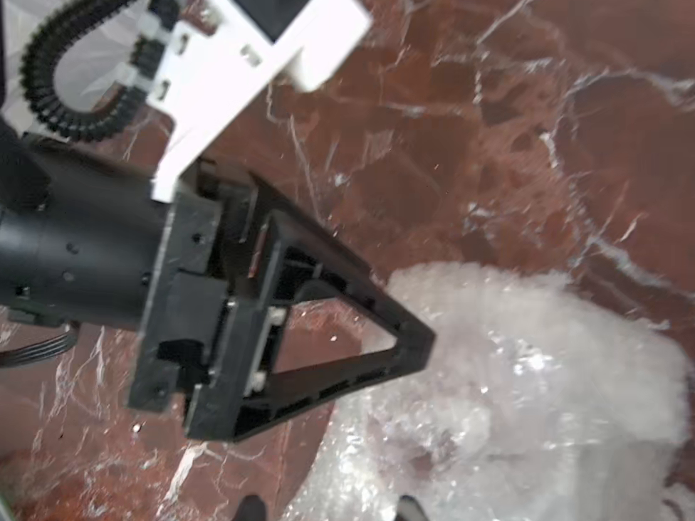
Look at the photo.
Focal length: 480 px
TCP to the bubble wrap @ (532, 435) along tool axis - 7 cm
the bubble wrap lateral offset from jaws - Right 8 cm
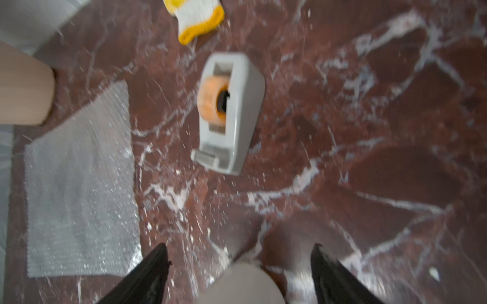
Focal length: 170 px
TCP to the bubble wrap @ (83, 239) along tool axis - 16 cm
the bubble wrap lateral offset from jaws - Left 30 cm
